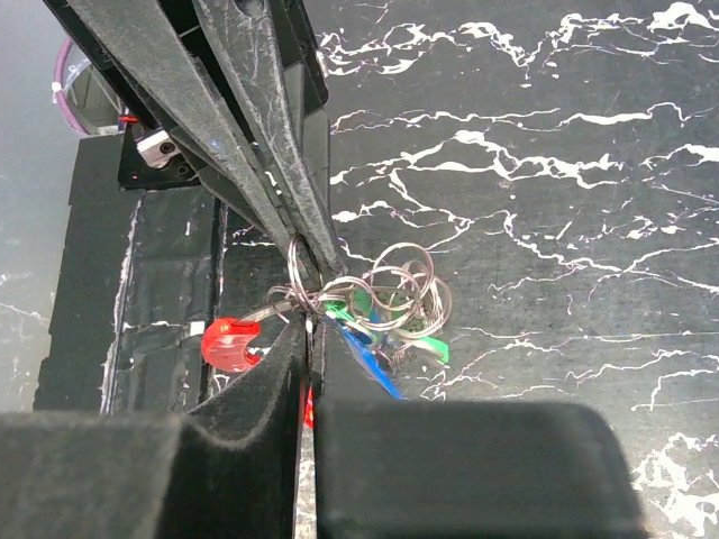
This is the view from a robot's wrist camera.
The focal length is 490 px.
Compute the depth of the point at 709,180 in camera coordinates. Reply in plain English.
It's 33.7 centimetres away.
Along the viewing direction, how far away is the point at 284,390? Reply in plain English.
8.9 centimetres.
which of the point at 677,389 and the point at 73,517 does the camera see from farther away
Reply in plain English.
I think the point at 677,389.
What depth would a depth sensor at the camera report for the point at 595,332? Reply in plain English.
Looks like 30.7 centimetres.
What's the z-distance of the point at 343,42 from the camera? Reply in plain English.
It's roughly 41.3 centimetres from the lens.
Tell me the distance between the point at 595,332 and the point at 163,65. Reply in plain English.
Around 28.4 centimetres.
